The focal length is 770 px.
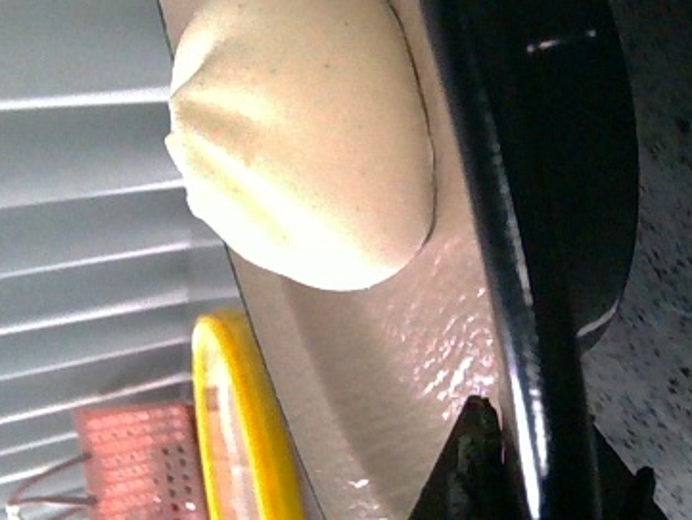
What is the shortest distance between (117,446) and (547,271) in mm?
1267

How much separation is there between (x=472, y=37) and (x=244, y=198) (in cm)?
7.8

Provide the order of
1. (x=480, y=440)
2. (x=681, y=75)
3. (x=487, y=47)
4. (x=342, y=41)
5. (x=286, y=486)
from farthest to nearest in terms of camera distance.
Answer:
(x=286, y=486) → (x=681, y=75) → (x=342, y=41) → (x=480, y=440) → (x=487, y=47)

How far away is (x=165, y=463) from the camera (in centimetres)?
123.8

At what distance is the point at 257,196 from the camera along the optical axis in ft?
0.42

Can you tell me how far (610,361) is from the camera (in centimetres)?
18.6

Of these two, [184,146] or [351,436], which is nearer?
[184,146]

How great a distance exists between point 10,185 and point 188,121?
756 mm

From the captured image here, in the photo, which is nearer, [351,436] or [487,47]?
[487,47]

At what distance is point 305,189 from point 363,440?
9.8 centimetres

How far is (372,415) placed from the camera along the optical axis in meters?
0.19

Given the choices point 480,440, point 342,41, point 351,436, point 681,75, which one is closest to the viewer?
point 480,440

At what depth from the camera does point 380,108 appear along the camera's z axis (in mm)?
122

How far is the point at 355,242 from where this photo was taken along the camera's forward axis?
12.8cm

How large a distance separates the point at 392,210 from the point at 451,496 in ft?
0.20

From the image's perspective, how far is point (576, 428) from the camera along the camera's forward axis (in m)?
0.06

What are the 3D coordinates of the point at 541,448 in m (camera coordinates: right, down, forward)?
(0.016, 0.016, 0.062)

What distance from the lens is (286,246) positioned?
130 mm

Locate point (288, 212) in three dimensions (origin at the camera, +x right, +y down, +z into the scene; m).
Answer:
(-0.009, -0.008, 0.126)

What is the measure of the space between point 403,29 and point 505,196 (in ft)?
0.26

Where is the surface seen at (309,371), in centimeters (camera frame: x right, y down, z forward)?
(-1.0, 3.3, 23.1)

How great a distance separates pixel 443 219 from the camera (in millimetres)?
136

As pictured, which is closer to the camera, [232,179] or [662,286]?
[232,179]
